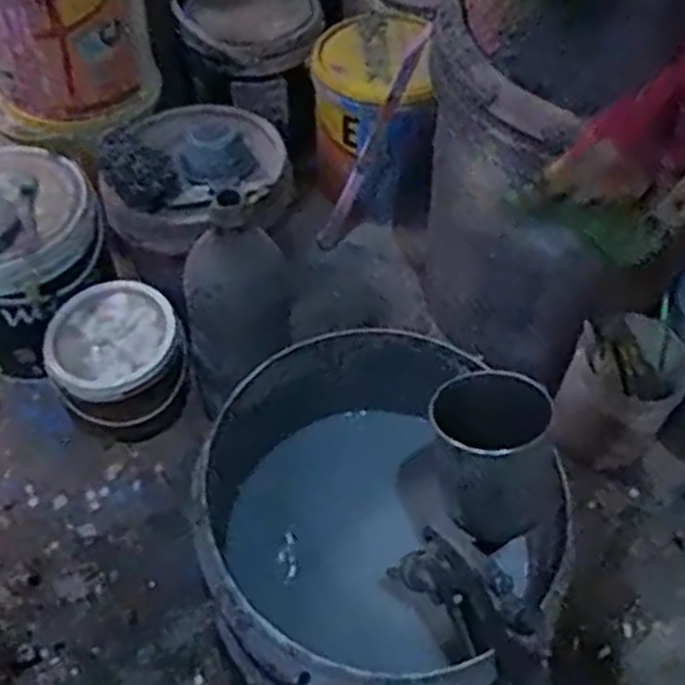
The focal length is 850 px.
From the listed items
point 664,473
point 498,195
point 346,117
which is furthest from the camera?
point 346,117

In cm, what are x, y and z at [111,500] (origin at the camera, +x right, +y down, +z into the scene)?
(-24.4, 16.6, 91.7)

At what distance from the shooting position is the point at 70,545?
88.9 centimetres

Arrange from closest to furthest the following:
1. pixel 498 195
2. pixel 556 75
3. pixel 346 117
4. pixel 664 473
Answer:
pixel 556 75
pixel 498 195
pixel 664 473
pixel 346 117

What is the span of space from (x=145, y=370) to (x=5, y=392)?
257 millimetres

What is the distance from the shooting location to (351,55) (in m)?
1.037

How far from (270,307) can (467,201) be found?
22.9 centimetres

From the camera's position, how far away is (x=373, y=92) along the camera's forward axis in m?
1.052

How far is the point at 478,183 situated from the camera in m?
0.809

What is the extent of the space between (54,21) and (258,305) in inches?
14.78

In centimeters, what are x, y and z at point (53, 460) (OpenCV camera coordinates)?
(-31.6, 12.8, 95.2)

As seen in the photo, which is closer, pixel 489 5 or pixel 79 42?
pixel 489 5

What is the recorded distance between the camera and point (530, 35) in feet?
2.152

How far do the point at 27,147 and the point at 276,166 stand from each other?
1.007ft

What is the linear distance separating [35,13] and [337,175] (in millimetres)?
415

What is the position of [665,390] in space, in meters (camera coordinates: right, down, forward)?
(0.322, 0.047, 0.839)

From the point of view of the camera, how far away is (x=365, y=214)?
44.37 inches

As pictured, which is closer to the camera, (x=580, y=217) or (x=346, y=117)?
(x=580, y=217)

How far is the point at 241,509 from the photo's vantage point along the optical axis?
0.757 metres

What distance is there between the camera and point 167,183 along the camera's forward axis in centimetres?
87.9

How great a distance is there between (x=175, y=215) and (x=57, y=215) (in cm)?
13.3

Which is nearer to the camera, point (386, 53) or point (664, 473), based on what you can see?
point (664, 473)

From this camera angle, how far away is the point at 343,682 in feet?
1.818
